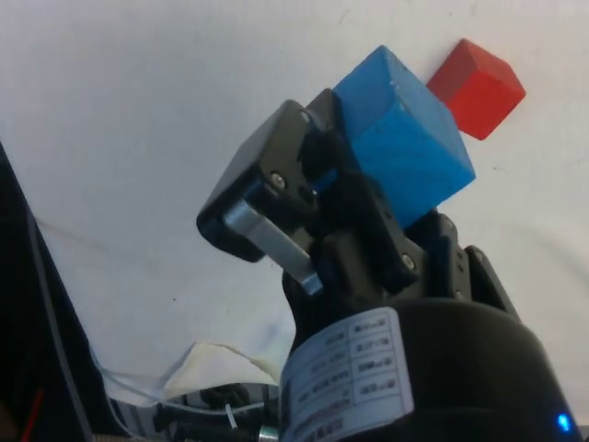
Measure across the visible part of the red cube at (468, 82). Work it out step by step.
Real size ≈ 6.7 cm
Endpoints: (444, 61), (507, 117)
Size in pixels = √((507 − 444)² + (117 − 61)²) = 84 px
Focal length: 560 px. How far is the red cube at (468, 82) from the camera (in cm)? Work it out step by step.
Distance from the camera = focal length × real size / size in pixels = 560 × 6.7 / 84 = 44.7 cm
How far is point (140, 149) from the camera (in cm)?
52.5
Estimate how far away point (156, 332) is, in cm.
72.0
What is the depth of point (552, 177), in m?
0.54
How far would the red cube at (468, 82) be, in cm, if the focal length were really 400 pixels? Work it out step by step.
Distance from the camera = focal length × real size / size in pixels = 400 × 6.7 / 84 = 31.9 cm
